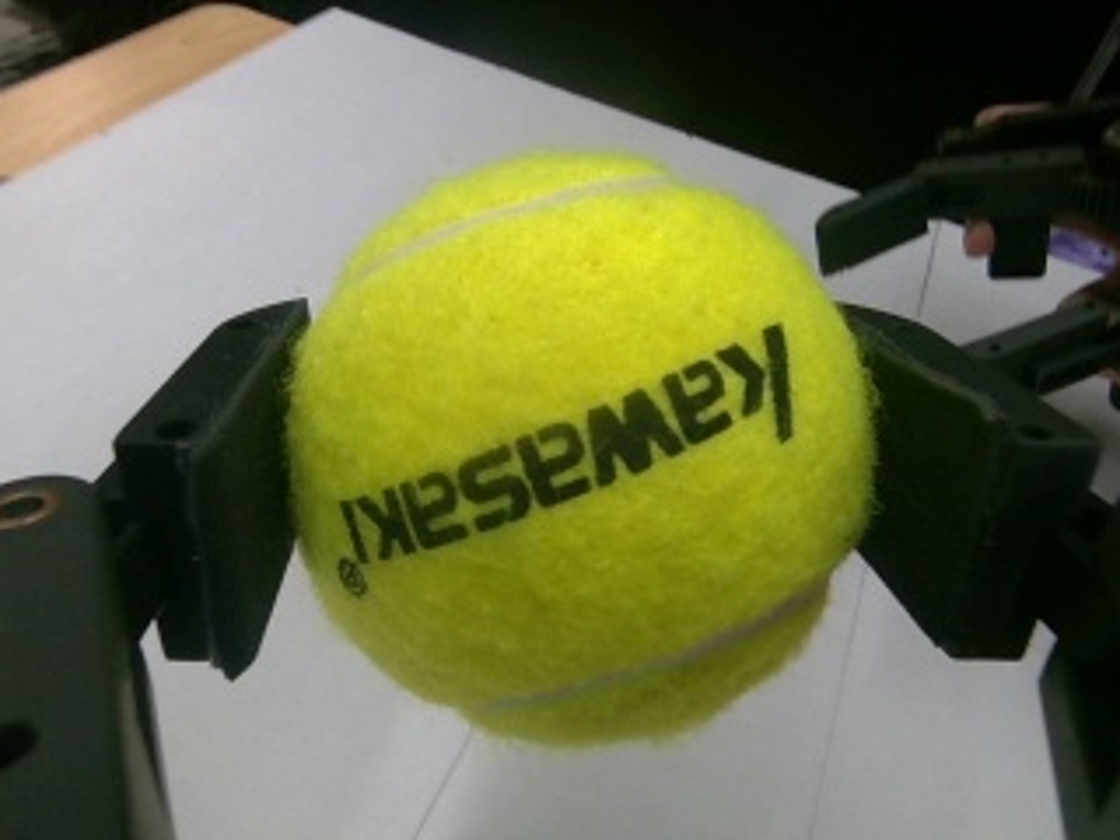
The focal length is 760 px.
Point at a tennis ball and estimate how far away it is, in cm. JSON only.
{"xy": [582, 442], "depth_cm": 5.6}
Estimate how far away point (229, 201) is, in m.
0.351
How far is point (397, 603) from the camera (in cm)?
6.3
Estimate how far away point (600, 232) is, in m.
0.062
